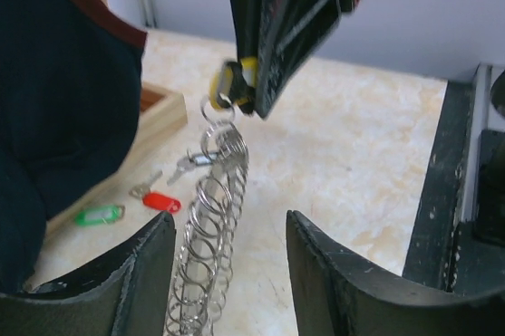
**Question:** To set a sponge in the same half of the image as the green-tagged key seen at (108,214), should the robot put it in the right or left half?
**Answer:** Left

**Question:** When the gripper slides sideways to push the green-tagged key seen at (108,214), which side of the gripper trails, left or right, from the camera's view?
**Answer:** Right

